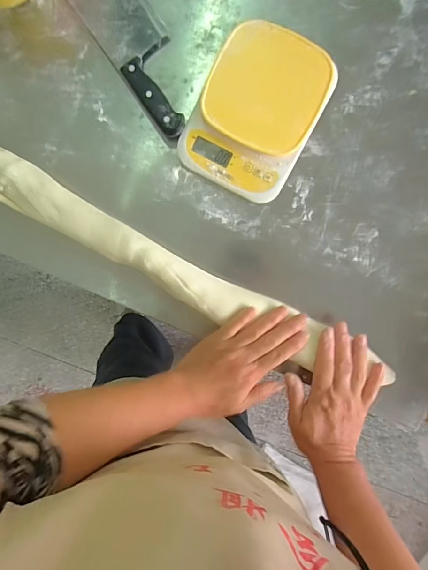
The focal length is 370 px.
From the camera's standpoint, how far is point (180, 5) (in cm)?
47.9

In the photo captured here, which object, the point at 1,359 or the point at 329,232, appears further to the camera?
the point at 1,359

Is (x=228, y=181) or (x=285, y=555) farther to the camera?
(x=228, y=181)

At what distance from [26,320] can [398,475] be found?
4.622 ft

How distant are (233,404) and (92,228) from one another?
0.281m

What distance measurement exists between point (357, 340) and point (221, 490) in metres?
0.300

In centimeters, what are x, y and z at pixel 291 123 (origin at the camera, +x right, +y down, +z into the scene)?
(9.5, -19.9, 45.2)

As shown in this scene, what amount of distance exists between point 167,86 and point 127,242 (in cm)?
21.9

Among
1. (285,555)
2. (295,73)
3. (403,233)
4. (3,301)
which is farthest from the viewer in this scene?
(3,301)

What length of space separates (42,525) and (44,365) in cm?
128.3

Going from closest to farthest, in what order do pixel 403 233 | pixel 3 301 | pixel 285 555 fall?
pixel 285 555
pixel 403 233
pixel 3 301

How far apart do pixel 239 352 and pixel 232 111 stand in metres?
0.301

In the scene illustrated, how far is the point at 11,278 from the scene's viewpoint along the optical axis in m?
1.267

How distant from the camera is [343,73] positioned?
0.477 m

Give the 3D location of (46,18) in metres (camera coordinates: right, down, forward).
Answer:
(-0.223, -0.356, 0.490)

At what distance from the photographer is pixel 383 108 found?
47.7 cm

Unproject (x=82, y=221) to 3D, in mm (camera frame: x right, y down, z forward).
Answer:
(-165, -79, 460)

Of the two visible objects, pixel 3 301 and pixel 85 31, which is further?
pixel 3 301

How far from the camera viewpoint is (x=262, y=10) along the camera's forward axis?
482mm

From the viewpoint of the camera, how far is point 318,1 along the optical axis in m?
0.473

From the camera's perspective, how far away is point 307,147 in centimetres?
48.5

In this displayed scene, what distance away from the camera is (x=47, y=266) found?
0.514 m

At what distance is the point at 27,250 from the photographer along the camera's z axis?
51.4 centimetres
